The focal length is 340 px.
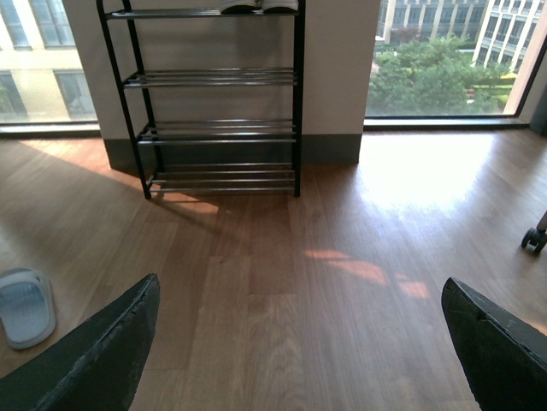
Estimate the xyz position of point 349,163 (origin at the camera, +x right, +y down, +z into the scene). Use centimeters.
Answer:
(29.3, -17.7, 132.3)

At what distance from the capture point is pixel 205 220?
3.275ft

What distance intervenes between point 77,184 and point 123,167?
175 millimetres

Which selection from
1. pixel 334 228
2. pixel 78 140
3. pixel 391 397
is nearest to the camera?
pixel 391 397

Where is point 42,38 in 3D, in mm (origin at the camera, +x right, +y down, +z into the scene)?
(-932, -687, 1359)

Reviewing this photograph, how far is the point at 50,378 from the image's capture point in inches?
2.36

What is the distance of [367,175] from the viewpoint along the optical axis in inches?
48.67

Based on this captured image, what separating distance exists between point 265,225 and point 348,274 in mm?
282

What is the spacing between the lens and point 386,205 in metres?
1.06

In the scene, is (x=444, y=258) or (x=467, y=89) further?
(x=467, y=89)

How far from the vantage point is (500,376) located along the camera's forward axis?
76 millimetres

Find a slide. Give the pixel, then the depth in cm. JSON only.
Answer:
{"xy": [26, 306], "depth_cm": 71.8}

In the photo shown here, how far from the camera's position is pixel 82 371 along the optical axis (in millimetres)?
64

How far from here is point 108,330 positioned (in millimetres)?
73

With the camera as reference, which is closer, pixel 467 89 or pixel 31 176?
pixel 31 176

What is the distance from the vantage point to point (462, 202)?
1.08 meters

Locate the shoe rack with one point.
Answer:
(214, 128)

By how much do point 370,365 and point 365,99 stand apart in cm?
87.2

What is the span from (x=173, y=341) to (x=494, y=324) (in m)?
0.67
